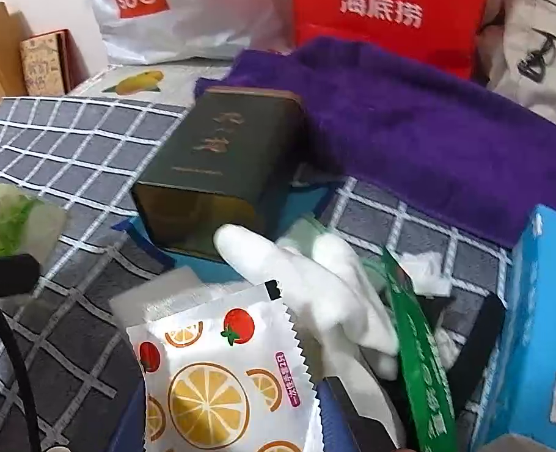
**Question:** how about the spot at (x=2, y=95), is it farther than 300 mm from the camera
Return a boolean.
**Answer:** True

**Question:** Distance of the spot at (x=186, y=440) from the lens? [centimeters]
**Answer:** Roughly 10.0 cm.

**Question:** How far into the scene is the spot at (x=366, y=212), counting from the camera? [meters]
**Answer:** 0.268 m or so.

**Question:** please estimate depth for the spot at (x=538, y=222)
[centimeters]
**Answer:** Close to 19.8 cm.

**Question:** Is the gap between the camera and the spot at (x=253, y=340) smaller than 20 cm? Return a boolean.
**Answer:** True

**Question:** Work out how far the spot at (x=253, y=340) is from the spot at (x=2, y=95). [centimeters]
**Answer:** ~97.6 cm

